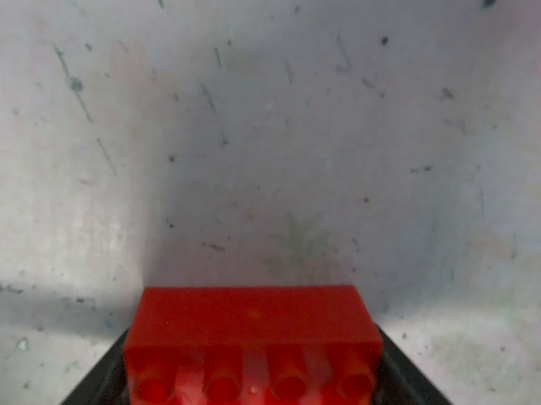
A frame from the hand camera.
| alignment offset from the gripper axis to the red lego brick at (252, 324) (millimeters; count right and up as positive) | +2, +19 |
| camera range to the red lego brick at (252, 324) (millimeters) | 77 |
